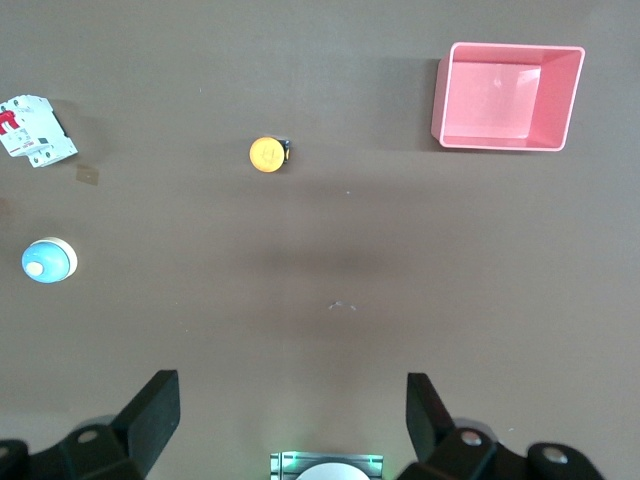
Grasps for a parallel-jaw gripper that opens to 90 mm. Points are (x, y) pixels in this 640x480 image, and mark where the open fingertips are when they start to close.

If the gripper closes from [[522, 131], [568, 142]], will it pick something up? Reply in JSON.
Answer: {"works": true}

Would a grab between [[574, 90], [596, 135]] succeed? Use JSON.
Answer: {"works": false, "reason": "misses"}

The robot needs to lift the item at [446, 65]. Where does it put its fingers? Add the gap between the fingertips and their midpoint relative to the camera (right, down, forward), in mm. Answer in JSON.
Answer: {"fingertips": [[486, 155], [489, 133]], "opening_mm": 27, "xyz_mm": [205, -120, 478]}

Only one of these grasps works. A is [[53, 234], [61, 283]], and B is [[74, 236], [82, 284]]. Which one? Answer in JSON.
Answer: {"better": "A", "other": "misses"}

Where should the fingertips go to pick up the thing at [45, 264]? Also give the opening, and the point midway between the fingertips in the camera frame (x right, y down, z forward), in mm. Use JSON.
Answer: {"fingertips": [[35, 234], [71, 282]], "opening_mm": 82, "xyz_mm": [-387, 25, 553]}

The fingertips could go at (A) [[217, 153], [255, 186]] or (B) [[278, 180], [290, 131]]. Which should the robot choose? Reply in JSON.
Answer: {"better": "B", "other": "misses"}

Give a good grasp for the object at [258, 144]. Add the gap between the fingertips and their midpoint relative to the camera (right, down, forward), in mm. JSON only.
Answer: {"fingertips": [[256, 131], [285, 172]], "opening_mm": 59, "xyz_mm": [-62, -107, 464]}

